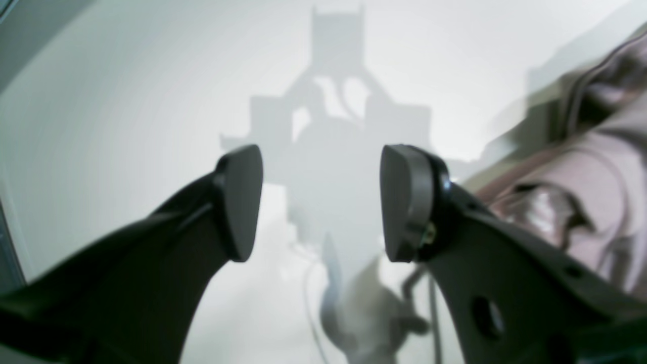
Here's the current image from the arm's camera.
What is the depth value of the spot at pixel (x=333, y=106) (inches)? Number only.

7.9

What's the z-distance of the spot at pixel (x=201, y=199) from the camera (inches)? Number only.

3.1

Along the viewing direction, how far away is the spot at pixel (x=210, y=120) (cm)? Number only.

24.1

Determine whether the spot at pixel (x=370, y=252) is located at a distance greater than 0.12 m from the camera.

yes

